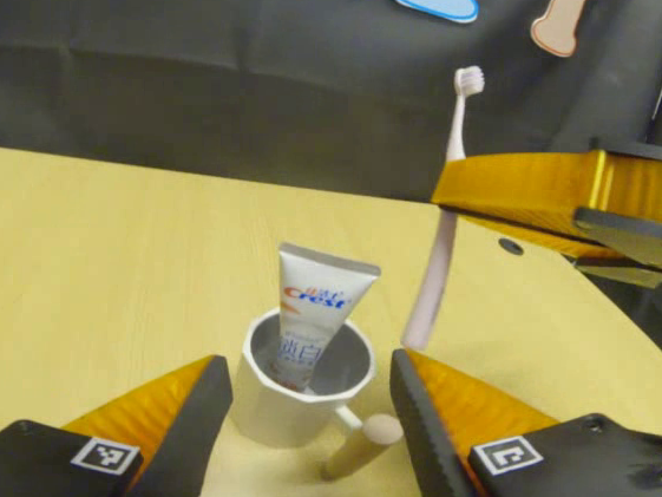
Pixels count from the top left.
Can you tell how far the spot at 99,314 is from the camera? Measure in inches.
About 11.8 inches from the camera.
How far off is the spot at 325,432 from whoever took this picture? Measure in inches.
Maybe 11.1 inches.
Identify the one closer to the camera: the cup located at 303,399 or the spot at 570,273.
It looks like the cup located at 303,399 is nearer.
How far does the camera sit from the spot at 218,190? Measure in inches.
Its depth is about 22.1 inches.
